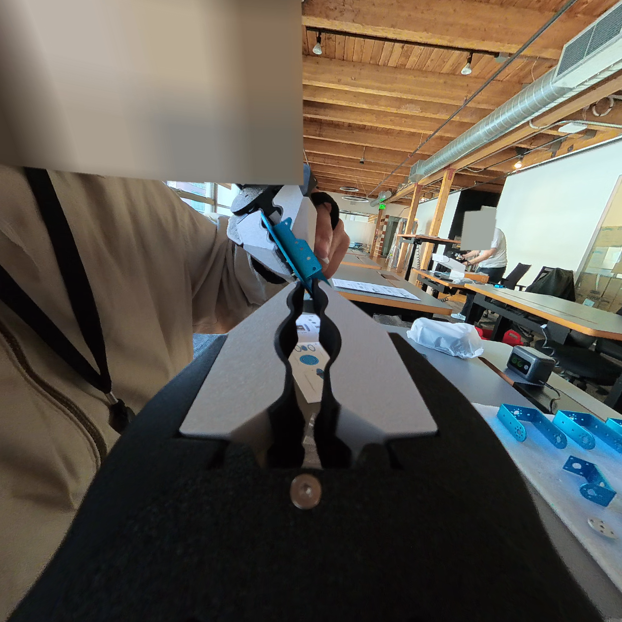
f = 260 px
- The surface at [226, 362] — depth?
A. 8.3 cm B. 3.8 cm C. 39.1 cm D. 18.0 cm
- A.
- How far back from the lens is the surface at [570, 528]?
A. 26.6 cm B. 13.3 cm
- A.
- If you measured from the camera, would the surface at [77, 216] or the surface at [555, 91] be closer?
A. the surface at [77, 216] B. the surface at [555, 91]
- A.
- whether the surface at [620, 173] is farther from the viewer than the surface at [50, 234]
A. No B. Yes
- B.
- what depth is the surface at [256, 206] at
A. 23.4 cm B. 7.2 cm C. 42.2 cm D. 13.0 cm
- A.
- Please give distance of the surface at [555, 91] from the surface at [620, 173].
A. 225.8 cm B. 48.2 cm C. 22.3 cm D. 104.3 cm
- A.
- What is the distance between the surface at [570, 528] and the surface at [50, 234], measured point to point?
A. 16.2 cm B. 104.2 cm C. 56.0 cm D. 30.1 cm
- C.
